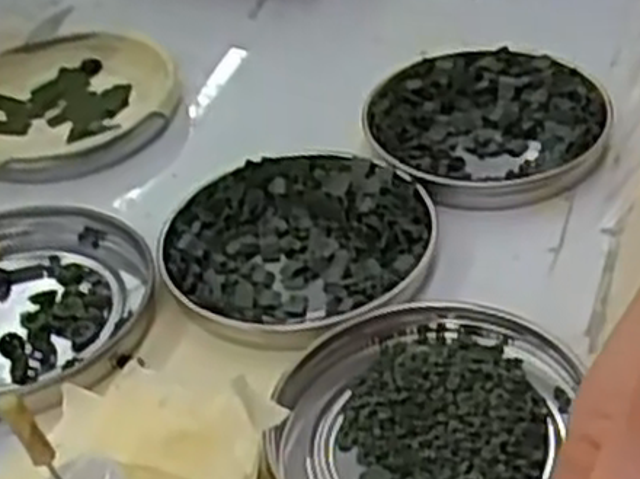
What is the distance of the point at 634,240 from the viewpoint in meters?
0.314

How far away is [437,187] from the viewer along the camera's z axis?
0.337 m

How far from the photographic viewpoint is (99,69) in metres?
0.427

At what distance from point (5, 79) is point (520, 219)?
0.661ft

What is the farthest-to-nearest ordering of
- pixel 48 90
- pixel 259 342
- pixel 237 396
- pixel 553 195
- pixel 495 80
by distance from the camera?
pixel 48 90 > pixel 495 80 > pixel 553 195 > pixel 259 342 > pixel 237 396

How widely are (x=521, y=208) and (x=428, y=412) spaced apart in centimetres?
9.2

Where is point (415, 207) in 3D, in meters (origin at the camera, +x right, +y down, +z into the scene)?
(0.028, -0.009, 0.327)

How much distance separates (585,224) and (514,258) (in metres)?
0.027

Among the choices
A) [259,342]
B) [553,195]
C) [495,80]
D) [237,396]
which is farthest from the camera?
[495,80]

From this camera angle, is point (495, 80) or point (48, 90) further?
point (48, 90)

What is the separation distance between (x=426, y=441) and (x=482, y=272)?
0.068m

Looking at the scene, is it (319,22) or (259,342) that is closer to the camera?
(259,342)

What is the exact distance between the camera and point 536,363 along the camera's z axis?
0.935ft

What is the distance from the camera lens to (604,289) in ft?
0.999

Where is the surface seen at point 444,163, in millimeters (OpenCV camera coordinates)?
(39, -24, 351)

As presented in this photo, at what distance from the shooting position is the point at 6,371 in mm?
306

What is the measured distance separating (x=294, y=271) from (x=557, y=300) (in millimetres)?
76

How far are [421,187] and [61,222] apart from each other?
0.110 m

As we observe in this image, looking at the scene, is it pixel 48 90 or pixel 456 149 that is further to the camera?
pixel 48 90

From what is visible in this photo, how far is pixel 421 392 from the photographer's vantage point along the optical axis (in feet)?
0.896

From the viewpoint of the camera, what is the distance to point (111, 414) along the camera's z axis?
0.246 meters

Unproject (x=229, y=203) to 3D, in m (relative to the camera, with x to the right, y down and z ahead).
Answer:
(-0.027, -0.011, 0.342)

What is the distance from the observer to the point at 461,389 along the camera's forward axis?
0.271 meters
